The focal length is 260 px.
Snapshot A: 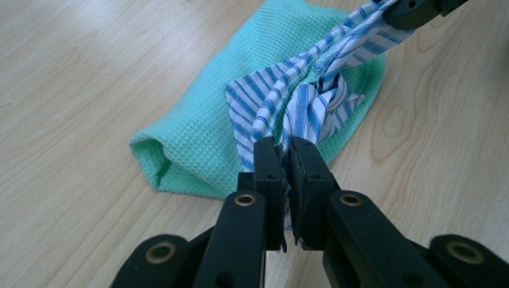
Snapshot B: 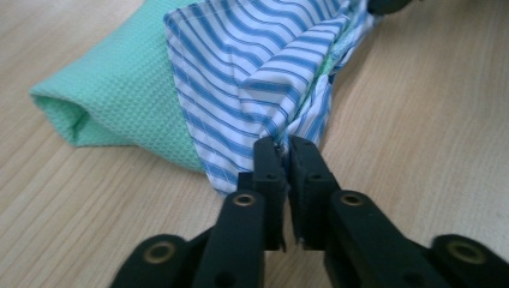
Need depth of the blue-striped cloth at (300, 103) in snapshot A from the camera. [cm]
about 10.3 cm
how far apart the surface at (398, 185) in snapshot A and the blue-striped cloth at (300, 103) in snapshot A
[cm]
about 8.6 cm
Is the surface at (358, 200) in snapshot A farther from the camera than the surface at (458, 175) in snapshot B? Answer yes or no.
no
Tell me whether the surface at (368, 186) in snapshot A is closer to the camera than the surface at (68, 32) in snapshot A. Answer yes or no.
yes
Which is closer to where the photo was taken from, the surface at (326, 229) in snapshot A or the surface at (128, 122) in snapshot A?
the surface at (326, 229) in snapshot A
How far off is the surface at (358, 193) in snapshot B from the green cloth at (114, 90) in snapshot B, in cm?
about 11.1 cm
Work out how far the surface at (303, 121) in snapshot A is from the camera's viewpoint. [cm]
about 10.0 cm
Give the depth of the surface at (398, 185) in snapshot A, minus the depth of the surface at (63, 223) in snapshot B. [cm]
2.3 cm
